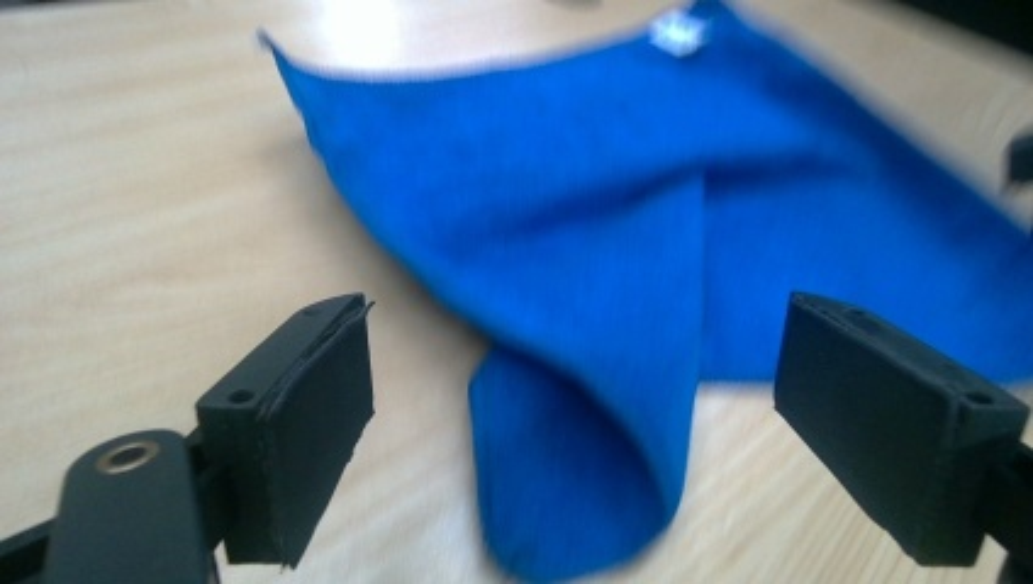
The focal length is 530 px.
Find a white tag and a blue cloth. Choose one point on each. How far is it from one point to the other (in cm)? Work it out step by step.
White tag: at (676, 30), depth ≈ 33.7 cm
Blue cloth: at (612, 191), depth ≈ 22.8 cm
Difference in the image plane ≈ 13.9 cm
Depth difference = 33.7 - 22.8 = 10.9 cm
Distance = sqrt(difference in the image plane^2 + depth difference^2) = sqrt(13.9^2 + 10.9^2) = 17.7 cm
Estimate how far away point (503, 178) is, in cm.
22.6
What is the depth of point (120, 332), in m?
0.168
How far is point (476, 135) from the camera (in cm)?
24.6
